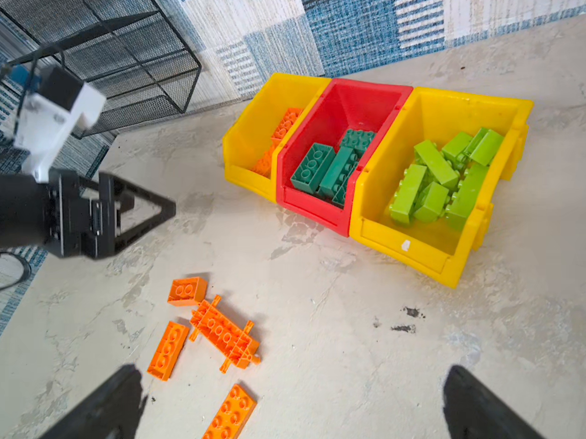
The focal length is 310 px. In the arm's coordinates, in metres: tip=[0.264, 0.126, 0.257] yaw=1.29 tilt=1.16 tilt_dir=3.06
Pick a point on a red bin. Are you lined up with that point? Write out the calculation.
Red bin: pixel (315, 214)
Going straight down, the gripper lands at: (400, 437)
Offset right in the picture ≈ -0.054 m
Offset up in the picture ≈ 0.219 m
Picture right, in the arm's axes = (cos(yaw), sin(yaw)) = (cos(1.29), sin(1.29)) = (0.277, 0.961)
Picture up, in the arm's axes = (-sin(yaw), cos(yaw)) = (-0.961, 0.277)
Move = offset right × picture right + offset up × picture up = -0.054 × (0.277, 0.961) + 0.219 × (-0.961, 0.277) = (-0.225, 0.009) m
Target = tip + move = (0.264, 0.126) + (-0.225, 0.009) = (0.039, 0.135) m
Length of the move = √((-0.225)² + 0.009²) = 0.225 m
Lined up (within 0.02 m)? 0.225 ≥ 0.02, so no
